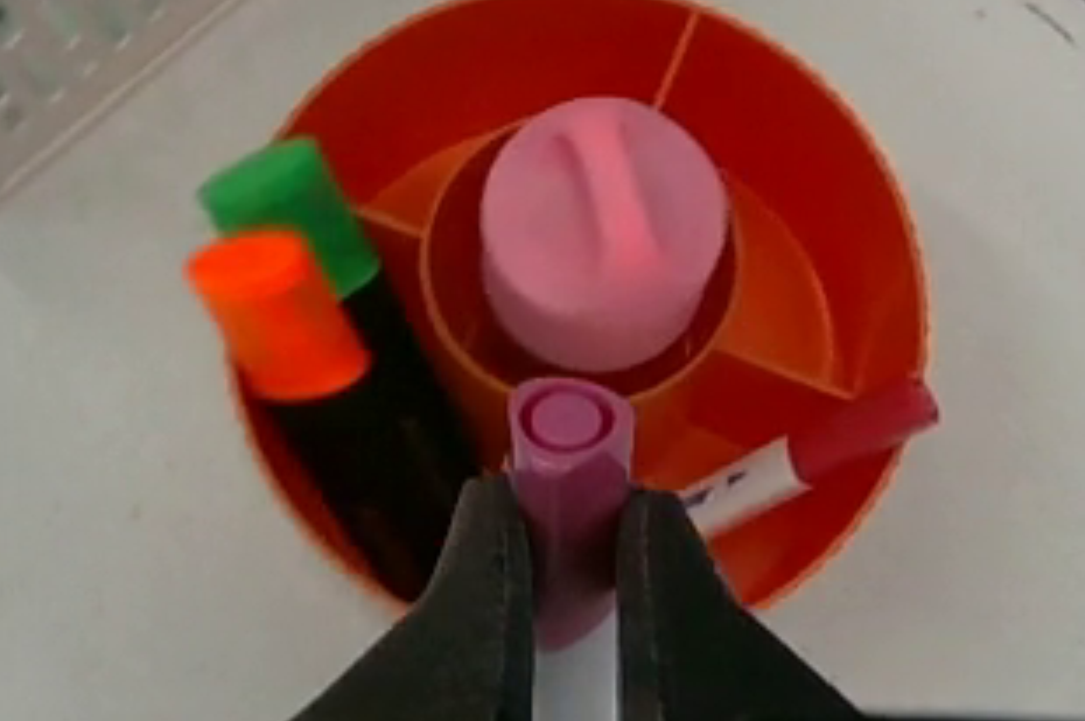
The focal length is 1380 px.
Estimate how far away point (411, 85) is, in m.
0.318
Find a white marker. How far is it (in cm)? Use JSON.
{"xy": [568, 439], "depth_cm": 13.1}
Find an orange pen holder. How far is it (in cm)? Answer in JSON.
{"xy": [820, 155], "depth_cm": 32.4}
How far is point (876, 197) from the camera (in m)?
0.306
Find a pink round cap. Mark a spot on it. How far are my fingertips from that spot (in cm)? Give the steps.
Where the fingertips would meet: pixel (573, 520), depth ~ 14.9 cm
Pink round cap: pixel (600, 229), depth ~ 22.5 cm
Forward = object depth - fingertip depth = 22.5 - 14.9 = 7.6 cm
Right of the fingertips ~ 0.3 cm
Down from the fingertips ~ -3.5 cm
Distance = sqrt(forward**2 + right**2 + down**2) = sqrt(7.6**2 + 0.3**2 + (-3.5)**2) = 8.4 cm
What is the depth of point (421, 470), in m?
0.295
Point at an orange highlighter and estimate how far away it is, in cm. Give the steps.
Location: (267, 306)
Edge pixels: (286, 439), (380, 372)
Size in pixels = sqrt((380 - 286)**2 + (439 - 372)**2) = 115 px
True size ~ 2.3 cm
Depth = focal length * true size / size in pixels = 1380 * 2.3 / 115 = 27.6 cm
